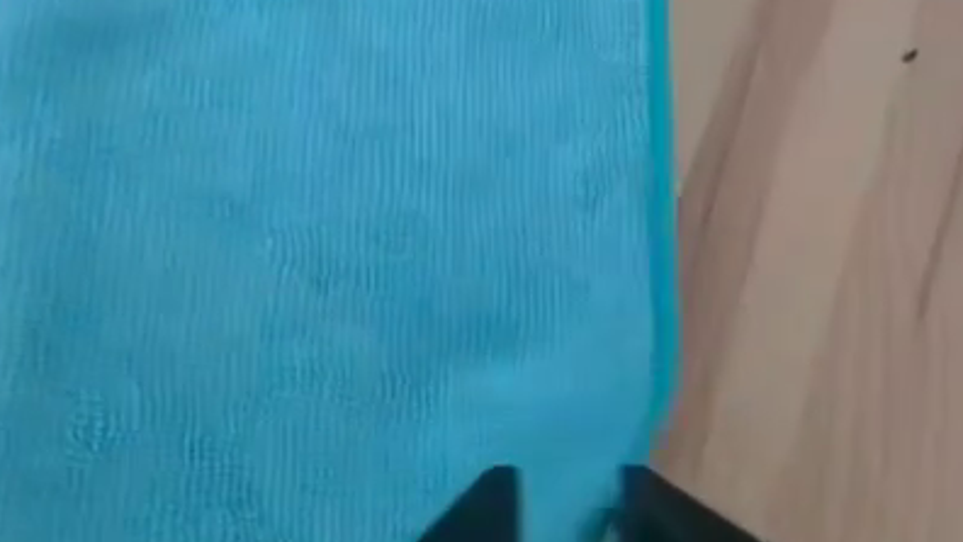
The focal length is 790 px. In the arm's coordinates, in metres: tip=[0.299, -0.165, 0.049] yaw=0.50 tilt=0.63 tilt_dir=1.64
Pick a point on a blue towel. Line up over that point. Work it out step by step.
Blue towel: pixel (302, 256)
Spot straight below the gripper: (477, 517)
Offset right in the image ≈ -0.037 m
Offset up in the image ≈ 0.052 m
Image right, in the arm's axes = (cos(yaw), sin(yaw)) = (cos(0.50), sin(0.50)) = (0.878, 0.479)
Image up, in the arm's axes = (-sin(yaw), cos(yaw)) = (-0.479, 0.878)
Move = offset right · image right + offset up · image up = -0.037 · (0.878, 0.479) + 0.052 · (-0.479, 0.878) = (-0.057, 0.028) m
Goal = tip + move = (0.299, -0.165) + (-0.057, 0.028) = (0.242, -0.137) m
Length of the move = √((-0.057)² + 0.028²) = 0.064 m
Lined up before moving (within 0.02 m)? 0.064 ≥ 0.02, so no
